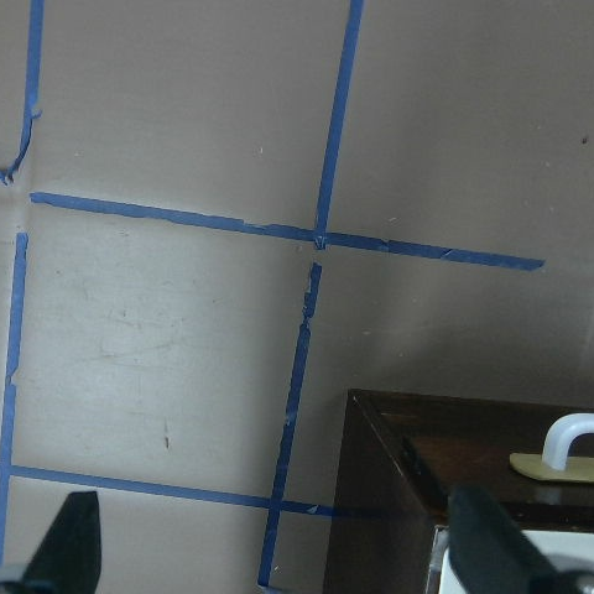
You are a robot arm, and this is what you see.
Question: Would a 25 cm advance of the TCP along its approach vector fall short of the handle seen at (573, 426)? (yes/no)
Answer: no

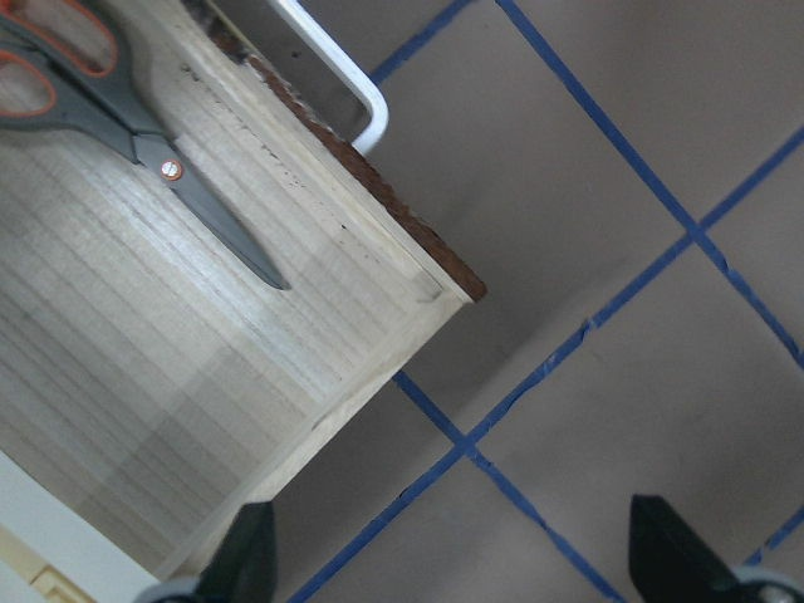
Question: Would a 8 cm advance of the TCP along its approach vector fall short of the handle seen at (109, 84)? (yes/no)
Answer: yes

